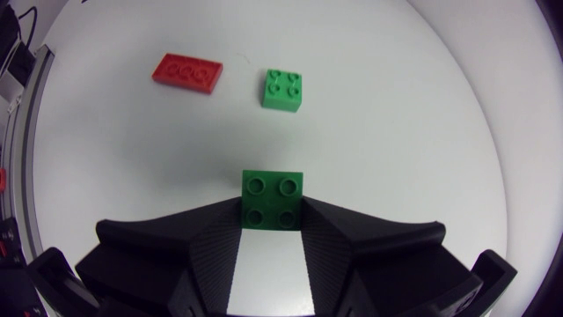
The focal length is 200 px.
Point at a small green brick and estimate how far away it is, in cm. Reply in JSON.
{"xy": [273, 188], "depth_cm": 10.4}
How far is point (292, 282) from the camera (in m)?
0.135
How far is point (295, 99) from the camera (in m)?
0.162
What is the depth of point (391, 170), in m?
0.181
